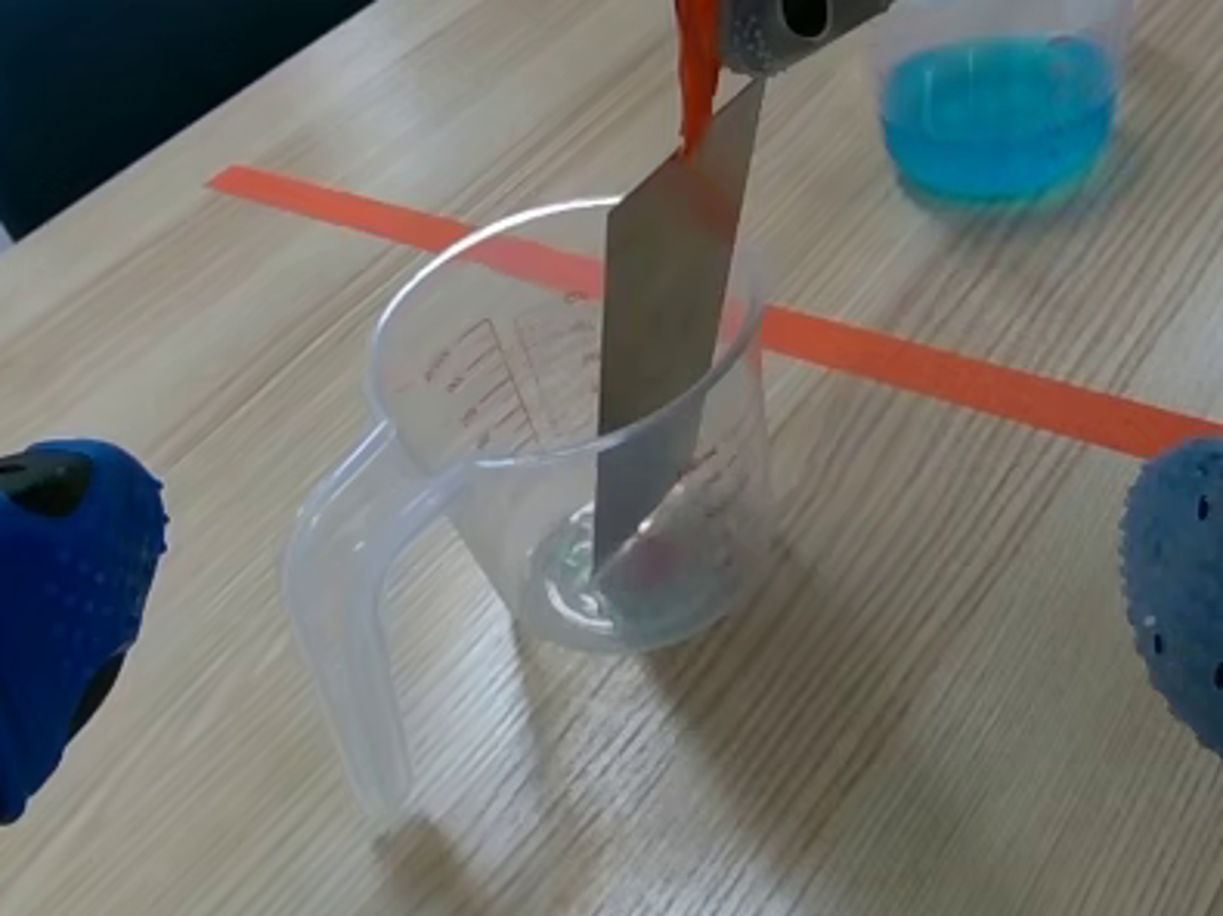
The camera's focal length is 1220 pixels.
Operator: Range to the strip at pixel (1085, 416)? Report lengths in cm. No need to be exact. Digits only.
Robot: 33
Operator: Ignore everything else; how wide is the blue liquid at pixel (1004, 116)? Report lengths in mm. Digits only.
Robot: 73
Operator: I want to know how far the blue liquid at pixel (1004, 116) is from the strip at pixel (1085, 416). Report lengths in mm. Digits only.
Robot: 110
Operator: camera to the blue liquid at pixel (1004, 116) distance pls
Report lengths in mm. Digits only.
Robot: 384
